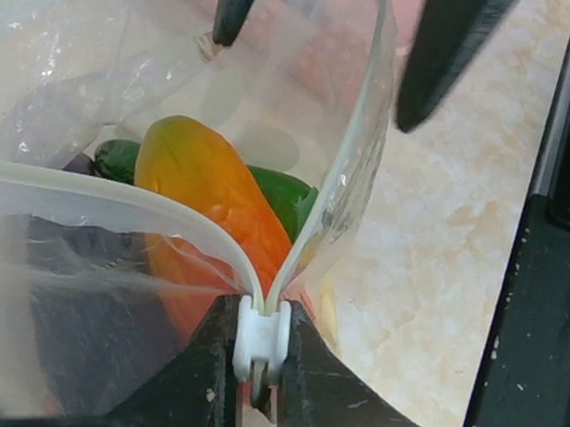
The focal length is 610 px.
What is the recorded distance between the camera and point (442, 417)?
372 mm

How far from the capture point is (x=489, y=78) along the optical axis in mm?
548

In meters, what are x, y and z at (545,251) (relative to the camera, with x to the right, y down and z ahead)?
(0.193, 0.029, 0.456)

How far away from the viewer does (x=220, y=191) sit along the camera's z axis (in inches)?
7.28

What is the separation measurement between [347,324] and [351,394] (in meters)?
0.306

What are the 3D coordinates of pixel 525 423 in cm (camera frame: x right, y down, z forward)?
(15.1, 13.2, 37.9)

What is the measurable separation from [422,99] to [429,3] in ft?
0.086

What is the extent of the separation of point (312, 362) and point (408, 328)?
0.311m

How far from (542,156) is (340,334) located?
0.830ft

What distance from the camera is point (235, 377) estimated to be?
0.115 metres

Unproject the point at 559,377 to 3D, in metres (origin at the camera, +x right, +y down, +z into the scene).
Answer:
(0.181, 0.109, 0.402)

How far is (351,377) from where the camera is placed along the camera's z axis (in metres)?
0.096

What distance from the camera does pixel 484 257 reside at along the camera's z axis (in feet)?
1.455

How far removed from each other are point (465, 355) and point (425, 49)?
29.8 centimetres

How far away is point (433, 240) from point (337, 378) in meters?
0.360

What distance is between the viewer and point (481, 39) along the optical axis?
0.137 m

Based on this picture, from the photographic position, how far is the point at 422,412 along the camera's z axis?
1.217ft

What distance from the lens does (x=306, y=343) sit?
0.111 m
